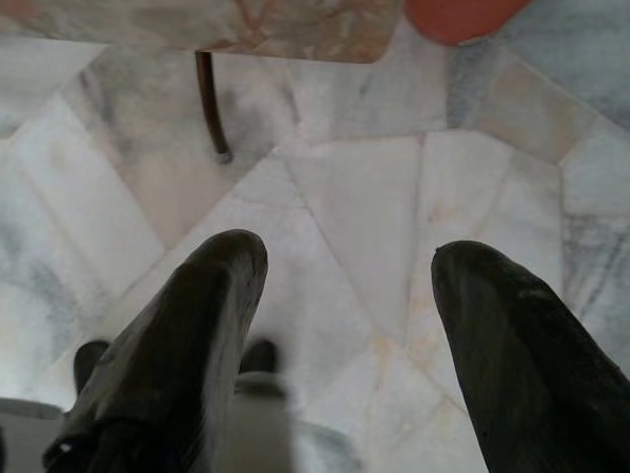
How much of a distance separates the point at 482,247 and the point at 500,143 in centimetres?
70.4

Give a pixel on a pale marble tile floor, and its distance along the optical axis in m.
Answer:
(396,203), 0.702 m

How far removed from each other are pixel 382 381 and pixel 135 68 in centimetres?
64.7

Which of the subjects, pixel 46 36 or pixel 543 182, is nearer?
pixel 46 36

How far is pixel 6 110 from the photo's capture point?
0.680 meters

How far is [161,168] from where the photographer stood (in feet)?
2.247

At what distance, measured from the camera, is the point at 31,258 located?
0.666 metres

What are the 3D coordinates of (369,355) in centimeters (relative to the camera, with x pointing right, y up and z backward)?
(8.6, -18.9, -68.2)

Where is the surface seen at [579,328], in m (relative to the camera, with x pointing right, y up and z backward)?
(0.042, -0.014, -0.067)

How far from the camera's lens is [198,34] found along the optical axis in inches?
16.93

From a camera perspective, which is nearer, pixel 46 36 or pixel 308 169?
pixel 46 36

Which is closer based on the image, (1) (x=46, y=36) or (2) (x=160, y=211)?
(1) (x=46, y=36)

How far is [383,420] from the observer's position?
0.675m

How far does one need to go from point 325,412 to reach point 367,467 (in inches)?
4.20

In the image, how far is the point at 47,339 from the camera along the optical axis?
0.656 metres

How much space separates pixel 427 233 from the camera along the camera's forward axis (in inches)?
27.62

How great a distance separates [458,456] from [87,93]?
32.79 inches

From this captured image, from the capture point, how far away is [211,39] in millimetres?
439
